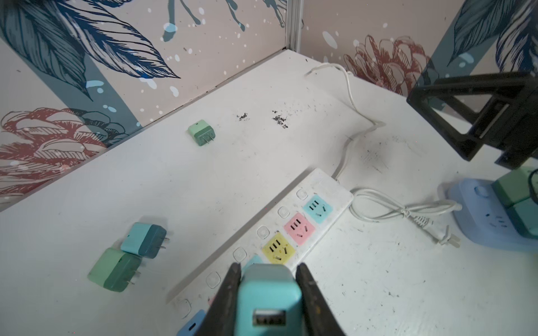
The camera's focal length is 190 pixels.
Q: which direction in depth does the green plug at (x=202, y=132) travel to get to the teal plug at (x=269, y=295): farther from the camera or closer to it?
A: Closer.
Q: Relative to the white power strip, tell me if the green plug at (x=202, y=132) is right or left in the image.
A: Left.
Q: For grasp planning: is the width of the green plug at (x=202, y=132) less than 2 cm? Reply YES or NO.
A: NO.
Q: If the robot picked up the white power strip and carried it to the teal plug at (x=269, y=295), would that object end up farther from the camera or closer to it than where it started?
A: Closer.
